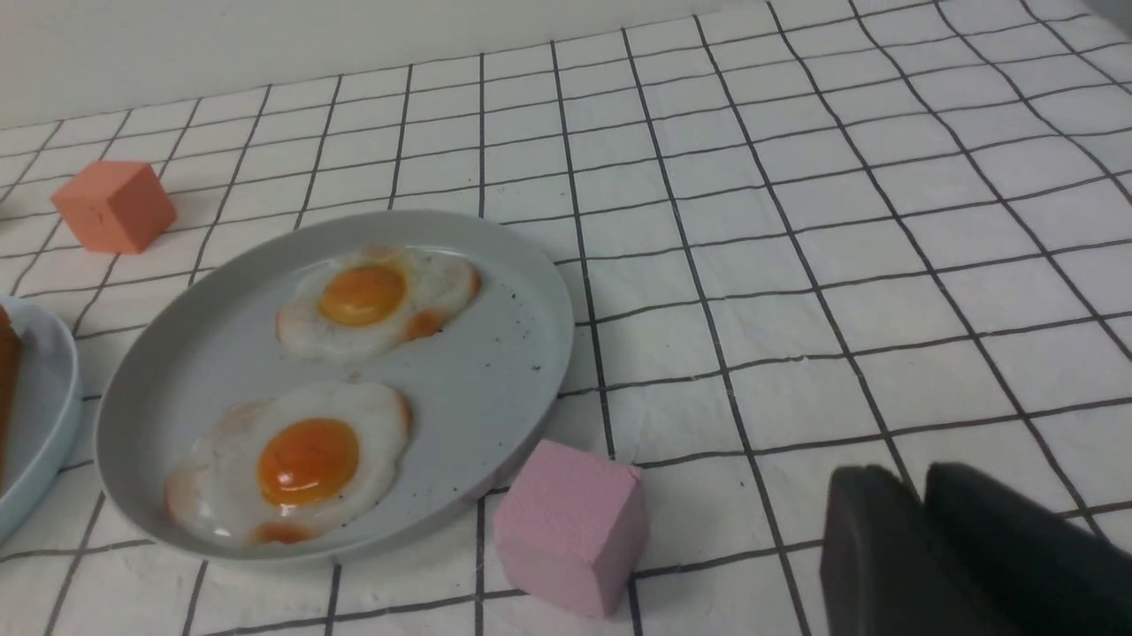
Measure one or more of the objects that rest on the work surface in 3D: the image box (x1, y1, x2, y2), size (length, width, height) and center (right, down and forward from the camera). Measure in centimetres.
- pink cube: [493, 441, 648, 617]; [3.7, 3.5, 3.6]; [0.4, 6.7, 24.3] cm
- gray plate: [95, 211, 574, 564]; [17.8, 17.3, 1.8]; [-9.0, 1.8, 33.0] cm

